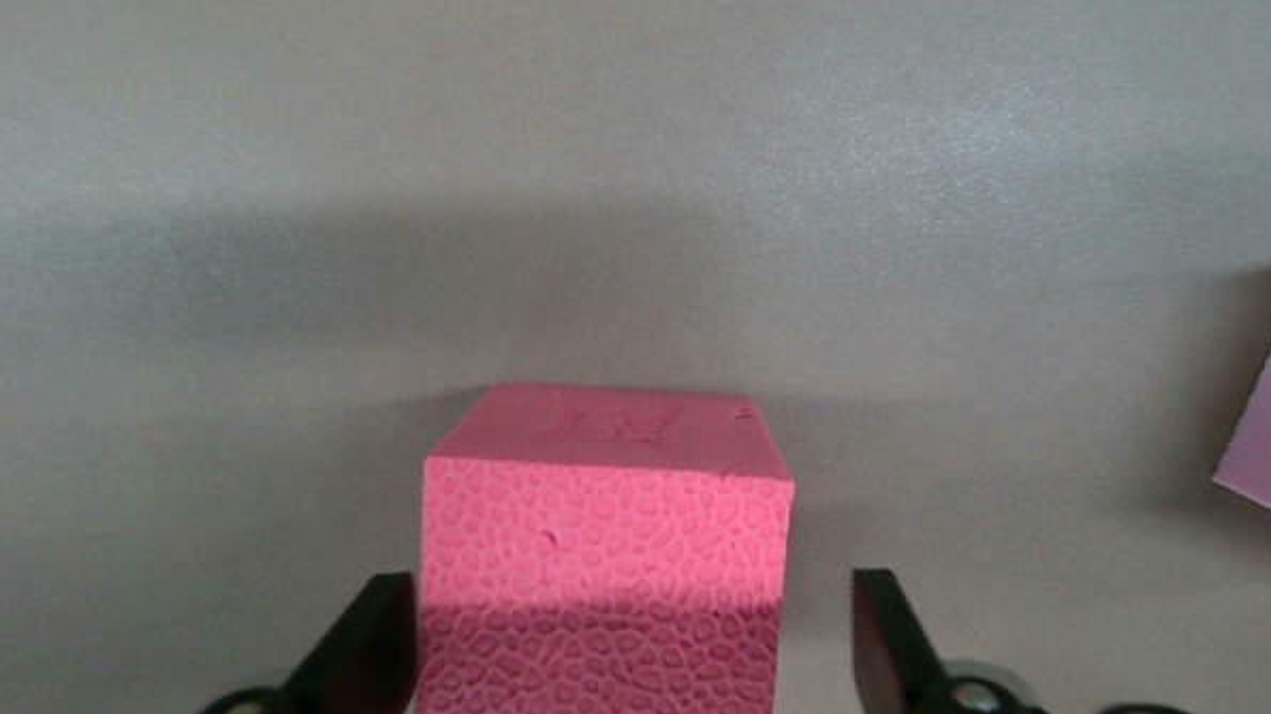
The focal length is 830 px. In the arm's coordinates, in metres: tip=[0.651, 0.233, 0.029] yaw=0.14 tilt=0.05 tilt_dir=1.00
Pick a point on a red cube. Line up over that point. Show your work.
Red cube: at (607, 505)
Going straight down, the gripper lands at: (634, 593)
Error right in the image ≈ -0.003 m
Error up in the image ≈ 0.028 m
Image right, in the arm's axes = (cos(yaw), sin(yaw)) = (cos(0.14), sin(0.14)) = (0.990, 0.140)
Image up, in the arm's axes = (-sin(yaw), cos(yaw)) = (-0.140, 0.990)
Move = error right * image right + error up * image up = -0.003 * (0.990, 0.140) + 0.028 * (-0.140, 0.990) = (-0.007, 0.027) m
Goal = tip + move = (0.651, 0.233) + (-0.007, 0.027) = (0.644, 0.260) m
Distance to move = sqrt((-0.007)^2 + 0.027^2) = 0.028 m
Lined up to begin with (within 0.02 m)? 0.028 >= 0.02, so no
